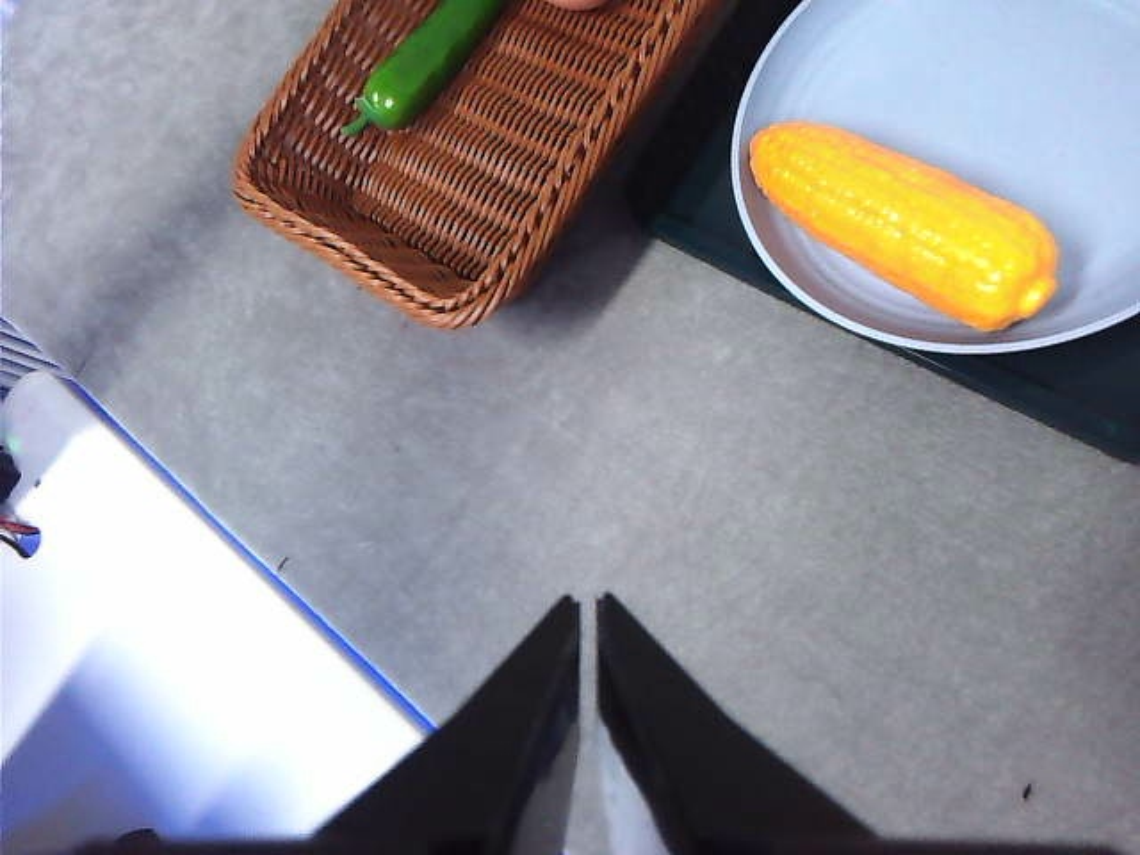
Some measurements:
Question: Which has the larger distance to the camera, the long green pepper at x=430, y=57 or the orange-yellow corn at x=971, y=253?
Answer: Farther: the long green pepper

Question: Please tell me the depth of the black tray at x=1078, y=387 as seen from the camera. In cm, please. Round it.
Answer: Looks like 31 cm.

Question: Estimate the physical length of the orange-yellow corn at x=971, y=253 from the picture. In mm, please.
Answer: About 133 mm, I think.

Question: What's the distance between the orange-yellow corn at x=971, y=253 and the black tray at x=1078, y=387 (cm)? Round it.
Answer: 7 cm or so.

